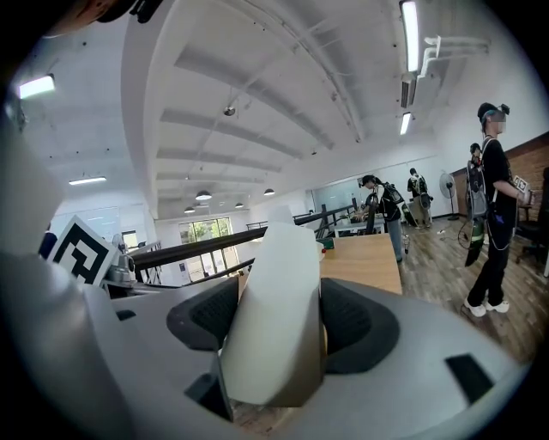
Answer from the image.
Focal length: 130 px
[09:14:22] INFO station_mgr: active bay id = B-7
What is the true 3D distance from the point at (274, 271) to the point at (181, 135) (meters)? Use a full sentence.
Taking depth into account, the point at (274, 271) and the point at (181, 135) are 4.43 m apart.
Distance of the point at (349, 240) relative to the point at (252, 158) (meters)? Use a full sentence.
The straight-line distance between the point at (252, 158) and the point at (349, 240) is 5.01 m.
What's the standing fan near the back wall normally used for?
moving air to cool people
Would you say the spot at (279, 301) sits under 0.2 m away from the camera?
Yep
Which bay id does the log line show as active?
The active bay id is B-7.
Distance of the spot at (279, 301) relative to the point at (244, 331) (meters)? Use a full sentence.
The distance of the point at (244, 331) from the spot at (279, 301) is about 0.03 m.
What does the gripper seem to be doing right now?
holding a pale, smooth object
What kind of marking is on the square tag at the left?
a black and white fiducial-style pattern
